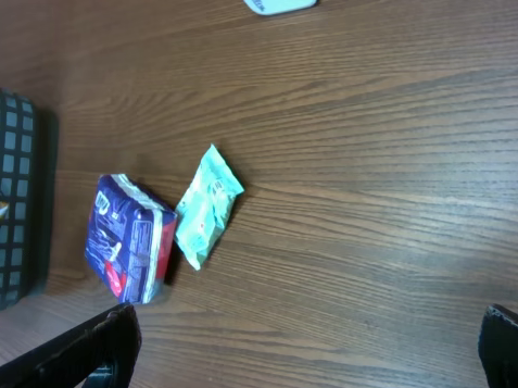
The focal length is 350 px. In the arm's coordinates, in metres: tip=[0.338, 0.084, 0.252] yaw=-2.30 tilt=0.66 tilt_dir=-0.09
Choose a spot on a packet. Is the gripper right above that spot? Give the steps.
Packet: pixel (203, 210)
Going straight down, the gripper lands at: (425, 253)
Gap right in the picture ≈ -0.250 m
Gap up in the picture ≈ 0.042 m
Picture right, in the arm's axes = (cos(yaw), sin(yaw)) = (cos(-2.30), sin(-2.30)) = (-0.666, -0.746)
Picture up, in the arm's axes = (-sin(yaw), cos(yaw)) = (0.746, -0.666)
Move = gap right * picture right + gap up * picture up = -0.250 * (-0.666, -0.746) + 0.042 * (0.746, -0.666) = (0.198, 0.159) m
Goal = tip + move = (0.338, 0.084) + (0.198, 0.159) = (0.536, 0.243) m
Distance to move = sqrt(0.198^2 + 0.159^2) = 0.254 m
Lined up (within 0.02 m)? 0.254 >= 0.02, so no
